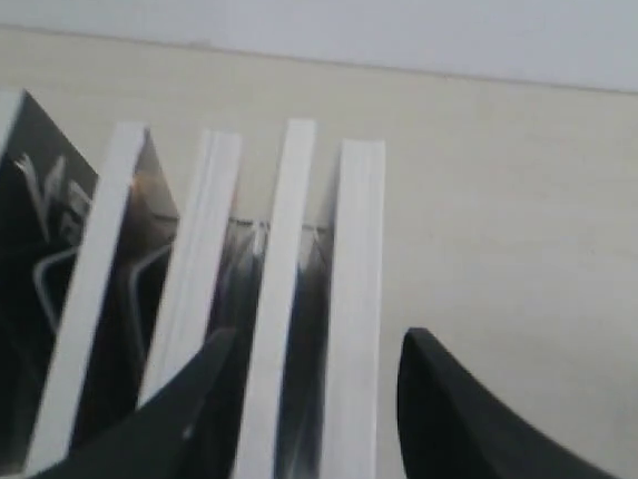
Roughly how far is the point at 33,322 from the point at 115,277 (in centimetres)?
6.4

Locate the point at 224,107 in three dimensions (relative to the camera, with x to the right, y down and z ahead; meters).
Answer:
(-0.079, -0.111, 0.459)

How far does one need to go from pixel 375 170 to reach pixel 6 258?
14.7cm

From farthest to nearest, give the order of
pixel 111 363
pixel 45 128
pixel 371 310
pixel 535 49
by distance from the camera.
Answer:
pixel 535 49
pixel 45 128
pixel 111 363
pixel 371 310

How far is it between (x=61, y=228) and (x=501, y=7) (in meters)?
0.340

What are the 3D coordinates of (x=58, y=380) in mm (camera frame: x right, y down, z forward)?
(-85, 46, 184)

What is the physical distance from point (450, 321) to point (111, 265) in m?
0.275

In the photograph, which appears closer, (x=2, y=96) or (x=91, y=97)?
(x=2, y=96)

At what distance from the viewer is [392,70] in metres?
0.483

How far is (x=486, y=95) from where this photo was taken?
480 millimetres

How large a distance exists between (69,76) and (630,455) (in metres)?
0.516

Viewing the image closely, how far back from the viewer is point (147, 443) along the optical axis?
74 mm

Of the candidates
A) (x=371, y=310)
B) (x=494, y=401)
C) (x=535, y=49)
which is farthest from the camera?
(x=535, y=49)

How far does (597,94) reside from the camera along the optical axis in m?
0.487

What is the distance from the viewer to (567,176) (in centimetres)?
45.6

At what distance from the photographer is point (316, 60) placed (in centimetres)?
48.2

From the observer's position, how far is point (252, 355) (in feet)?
0.609

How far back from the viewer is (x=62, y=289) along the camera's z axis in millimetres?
229

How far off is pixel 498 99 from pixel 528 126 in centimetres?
3.5

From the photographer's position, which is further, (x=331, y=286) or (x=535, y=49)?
(x=535, y=49)

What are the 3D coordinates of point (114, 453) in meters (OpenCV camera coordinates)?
(-0.026, 0.027, 0.072)

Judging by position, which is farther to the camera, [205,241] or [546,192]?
[546,192]

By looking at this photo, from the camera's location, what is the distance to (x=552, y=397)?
396 mm
